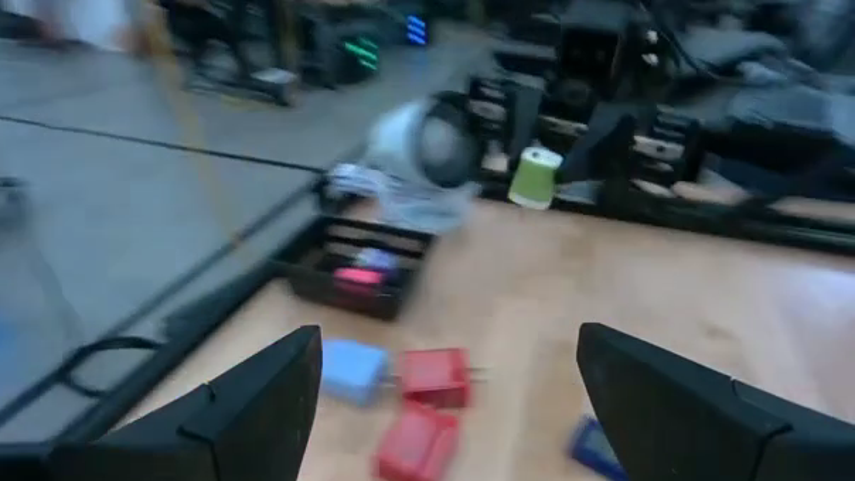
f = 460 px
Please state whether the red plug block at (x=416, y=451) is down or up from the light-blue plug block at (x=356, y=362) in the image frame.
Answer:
down
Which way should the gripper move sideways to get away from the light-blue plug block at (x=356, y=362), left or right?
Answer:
right
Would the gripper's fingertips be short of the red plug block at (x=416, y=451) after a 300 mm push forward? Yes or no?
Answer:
no
